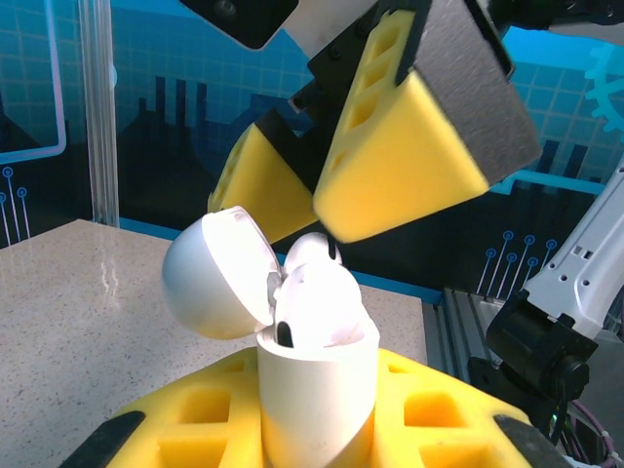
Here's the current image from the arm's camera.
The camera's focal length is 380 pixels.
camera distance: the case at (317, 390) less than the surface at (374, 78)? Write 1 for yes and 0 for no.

1

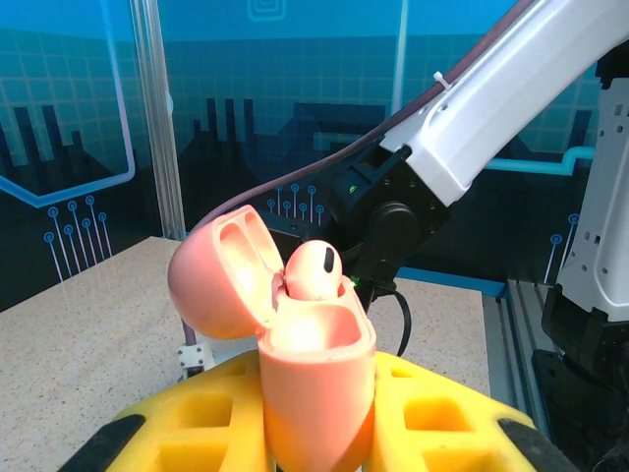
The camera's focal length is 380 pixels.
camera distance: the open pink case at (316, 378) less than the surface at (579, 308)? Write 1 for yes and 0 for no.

1

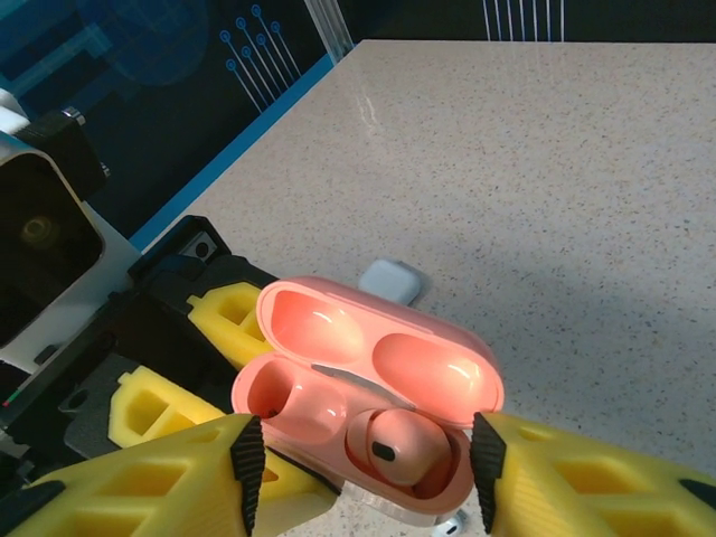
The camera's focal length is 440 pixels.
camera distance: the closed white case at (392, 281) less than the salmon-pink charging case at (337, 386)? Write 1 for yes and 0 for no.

0

